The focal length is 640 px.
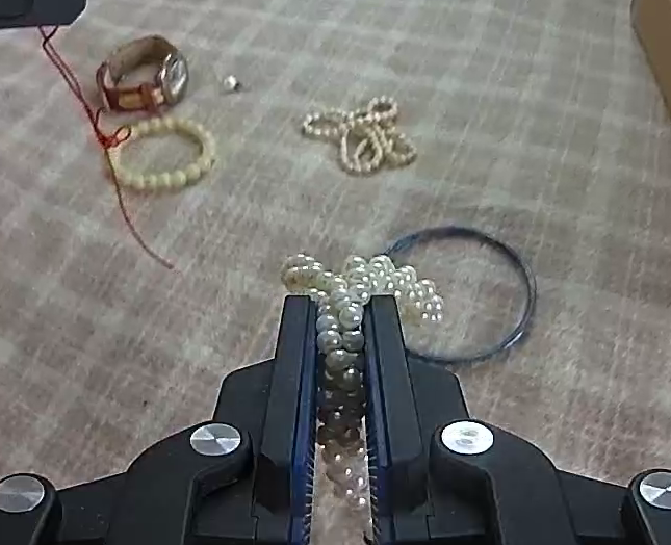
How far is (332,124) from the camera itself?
341mm

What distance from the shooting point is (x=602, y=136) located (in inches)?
12.28

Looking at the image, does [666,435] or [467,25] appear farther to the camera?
[467,25]

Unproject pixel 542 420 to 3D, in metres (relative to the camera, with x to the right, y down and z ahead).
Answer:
(0.078, 0.059, 0.232)

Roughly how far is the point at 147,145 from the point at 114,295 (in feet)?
0.335

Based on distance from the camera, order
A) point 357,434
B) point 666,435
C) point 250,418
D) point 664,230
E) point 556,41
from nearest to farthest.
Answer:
point 250,418, point 357,434, point 666,435, point 664,230, point 556,41

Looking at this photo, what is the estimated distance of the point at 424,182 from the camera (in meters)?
0.307

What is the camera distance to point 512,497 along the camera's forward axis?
0.231ft

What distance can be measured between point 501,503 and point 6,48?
18.89 inches

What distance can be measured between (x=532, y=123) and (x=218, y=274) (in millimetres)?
180

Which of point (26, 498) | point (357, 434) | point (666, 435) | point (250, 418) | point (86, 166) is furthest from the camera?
point (86, 166)

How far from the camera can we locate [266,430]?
0.086 m

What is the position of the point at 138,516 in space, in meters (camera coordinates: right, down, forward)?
(-0.022, 0.028, 0.067)

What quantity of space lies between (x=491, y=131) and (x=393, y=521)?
0.917 feet

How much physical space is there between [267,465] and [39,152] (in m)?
0.329

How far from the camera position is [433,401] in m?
0.095

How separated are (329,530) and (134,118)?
0.847 ft

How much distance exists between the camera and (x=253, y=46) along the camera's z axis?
1.282 ft

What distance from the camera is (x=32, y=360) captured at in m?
0.270

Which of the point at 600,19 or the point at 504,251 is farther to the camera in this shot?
the point at 600,19

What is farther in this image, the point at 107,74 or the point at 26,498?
the point at 107,74

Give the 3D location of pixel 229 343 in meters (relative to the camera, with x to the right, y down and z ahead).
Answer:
(-0.044, 0.031, 0.268)

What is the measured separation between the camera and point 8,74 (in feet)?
1.304
